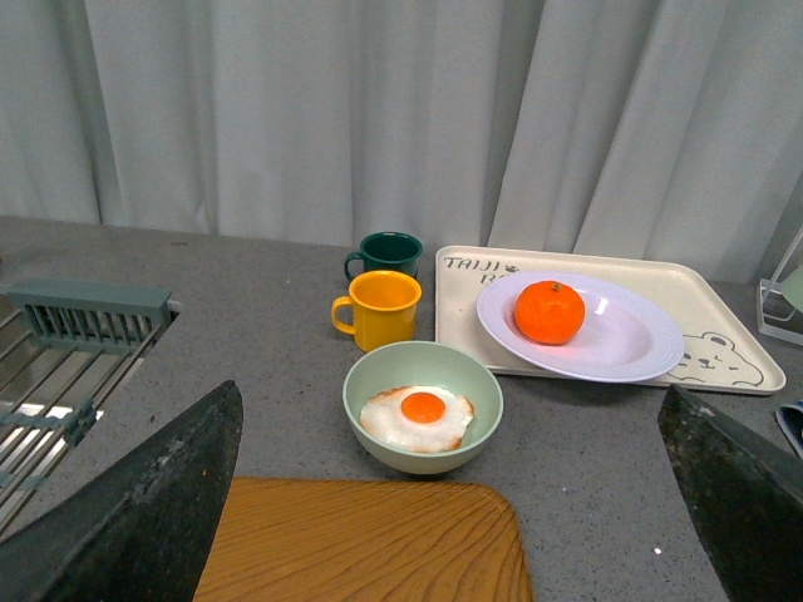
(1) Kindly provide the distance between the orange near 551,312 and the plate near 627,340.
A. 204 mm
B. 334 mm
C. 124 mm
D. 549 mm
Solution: C. 124 mm
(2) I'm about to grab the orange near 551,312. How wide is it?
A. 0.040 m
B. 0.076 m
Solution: B. 0.076 m
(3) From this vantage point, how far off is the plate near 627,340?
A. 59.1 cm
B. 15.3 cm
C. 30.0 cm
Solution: A. 59.1 cm
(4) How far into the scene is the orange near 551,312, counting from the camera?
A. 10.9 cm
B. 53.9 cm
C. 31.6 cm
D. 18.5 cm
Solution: B. 53.9 cm
